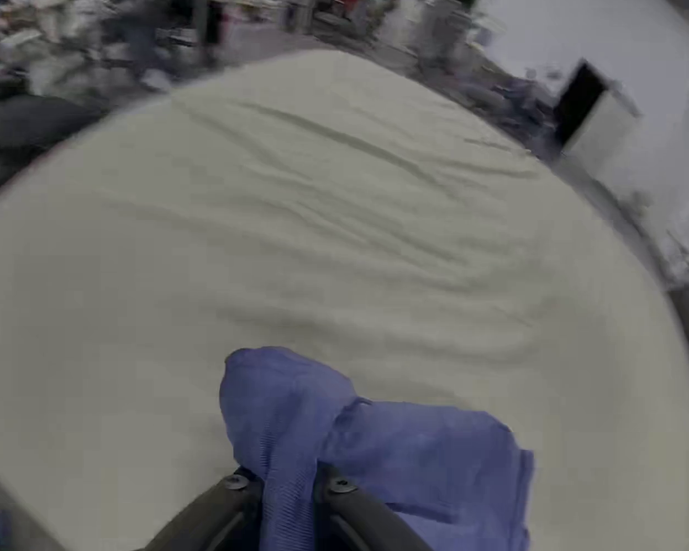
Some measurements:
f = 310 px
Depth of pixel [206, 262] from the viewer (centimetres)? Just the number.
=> 28.8
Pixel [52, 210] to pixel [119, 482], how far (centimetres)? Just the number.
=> 33.8
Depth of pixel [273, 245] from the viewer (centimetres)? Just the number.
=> 32.0
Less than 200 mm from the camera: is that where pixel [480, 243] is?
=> Nope
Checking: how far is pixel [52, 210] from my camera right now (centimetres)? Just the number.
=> 27.5
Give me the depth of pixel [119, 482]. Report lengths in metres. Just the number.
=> 0.153
